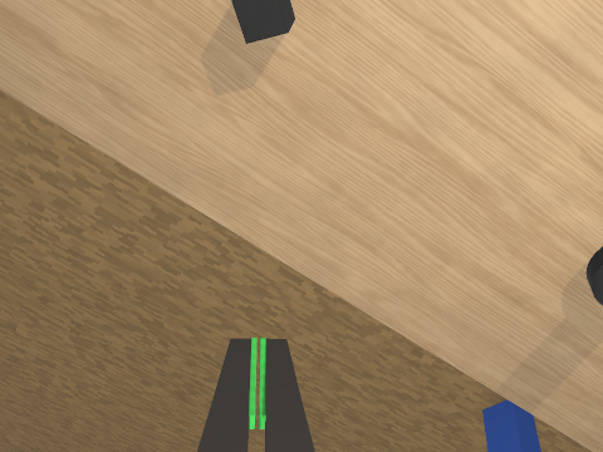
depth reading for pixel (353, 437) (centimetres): 210
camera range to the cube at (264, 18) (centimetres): 33
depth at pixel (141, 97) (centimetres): 42
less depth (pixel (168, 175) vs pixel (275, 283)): pixel (168, 175)
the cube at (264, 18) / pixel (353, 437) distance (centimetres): 207
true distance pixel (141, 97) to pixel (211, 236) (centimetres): 108
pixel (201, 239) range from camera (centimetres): 149
